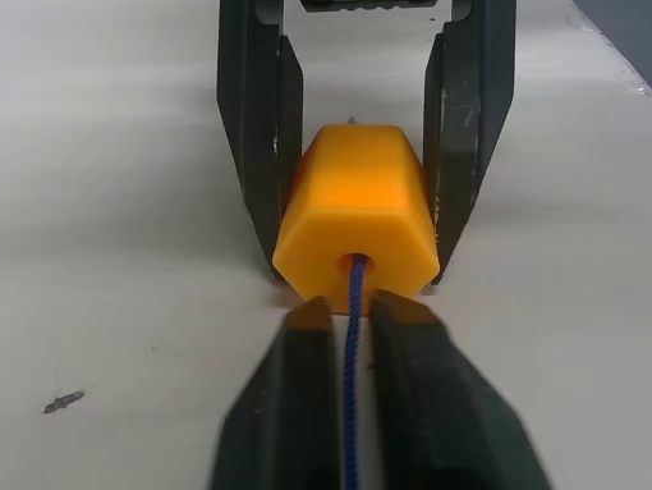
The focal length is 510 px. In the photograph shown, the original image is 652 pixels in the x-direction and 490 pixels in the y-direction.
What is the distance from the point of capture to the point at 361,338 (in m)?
0.094

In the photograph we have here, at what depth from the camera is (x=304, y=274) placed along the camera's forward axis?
0.101m

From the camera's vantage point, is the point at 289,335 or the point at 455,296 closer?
the point at 289,335

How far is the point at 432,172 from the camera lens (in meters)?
0.107

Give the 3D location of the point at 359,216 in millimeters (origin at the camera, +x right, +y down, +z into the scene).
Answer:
(6, -5, 91)

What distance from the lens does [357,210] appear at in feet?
0.299

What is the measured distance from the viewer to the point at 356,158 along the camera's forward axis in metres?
0.101

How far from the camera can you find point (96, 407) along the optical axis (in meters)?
0.093

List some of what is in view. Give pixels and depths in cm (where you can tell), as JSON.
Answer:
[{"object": "dark-blue lace", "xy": [350, 340]}, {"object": "orange-yellow block", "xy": [356, 206], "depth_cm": 9.1}]

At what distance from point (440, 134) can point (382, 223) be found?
2.5 centimetres

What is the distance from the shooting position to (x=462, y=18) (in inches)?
4.10

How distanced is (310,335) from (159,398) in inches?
1.45

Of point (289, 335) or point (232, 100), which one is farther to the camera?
point (232, 100)

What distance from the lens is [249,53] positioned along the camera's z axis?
103 mm

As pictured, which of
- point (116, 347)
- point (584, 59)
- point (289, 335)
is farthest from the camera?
point (584, 59)

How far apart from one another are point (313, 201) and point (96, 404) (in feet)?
0.185

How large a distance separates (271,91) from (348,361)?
0.057 m

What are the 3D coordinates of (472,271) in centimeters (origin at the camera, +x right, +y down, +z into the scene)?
(3.3, 0.6, 11.5)
